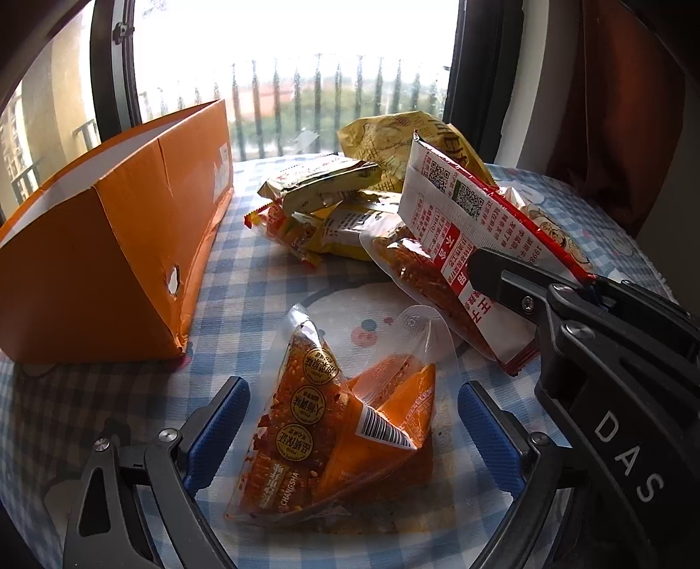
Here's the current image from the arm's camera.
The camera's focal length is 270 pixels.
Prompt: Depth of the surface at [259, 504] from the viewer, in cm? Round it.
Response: 8 cm

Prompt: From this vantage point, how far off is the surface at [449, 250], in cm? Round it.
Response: 12 cm

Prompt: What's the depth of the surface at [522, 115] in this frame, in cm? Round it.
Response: 37 cm

